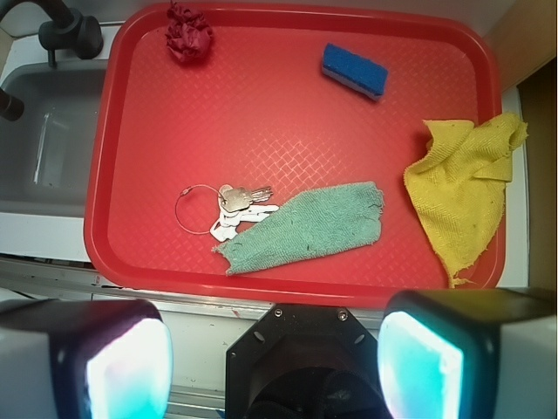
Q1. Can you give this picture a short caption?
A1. Household items on a red tray

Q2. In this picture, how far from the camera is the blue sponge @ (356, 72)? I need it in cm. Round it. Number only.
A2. 28

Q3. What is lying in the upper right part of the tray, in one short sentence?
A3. It is a blue sponge.

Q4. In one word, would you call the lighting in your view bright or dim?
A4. Bright

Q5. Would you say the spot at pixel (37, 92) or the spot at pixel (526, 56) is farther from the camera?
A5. spot at pixel (37, 92)

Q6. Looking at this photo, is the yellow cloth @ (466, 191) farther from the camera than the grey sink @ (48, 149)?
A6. Nope

